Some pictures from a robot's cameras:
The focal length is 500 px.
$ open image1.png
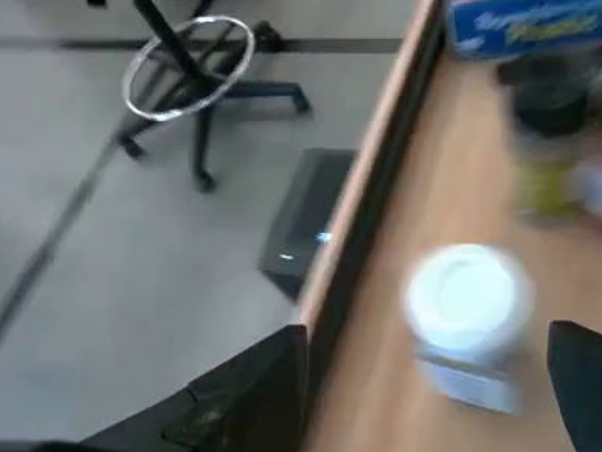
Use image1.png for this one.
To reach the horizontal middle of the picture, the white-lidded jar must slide left.
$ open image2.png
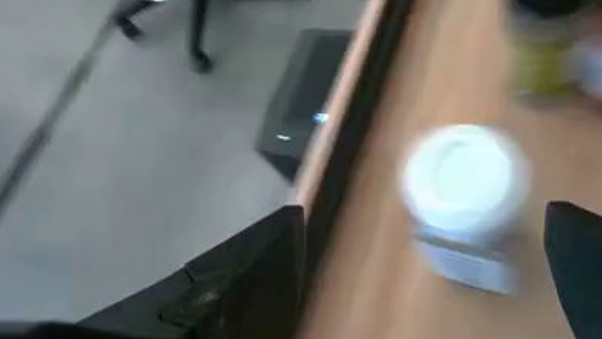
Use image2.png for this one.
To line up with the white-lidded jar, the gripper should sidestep right.
